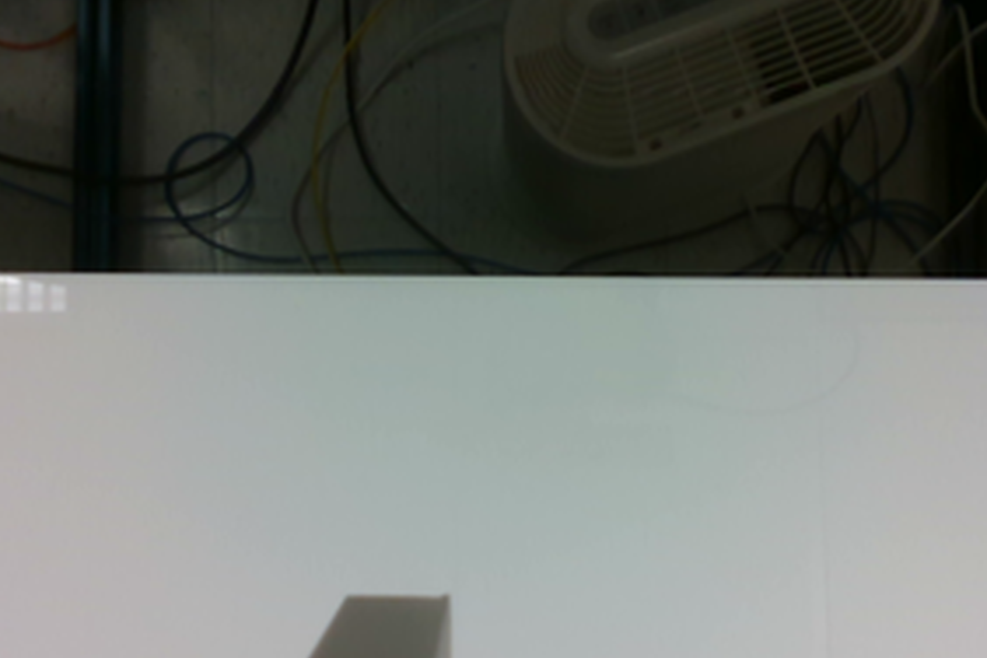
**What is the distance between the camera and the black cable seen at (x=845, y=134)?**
roughly 1465 mm

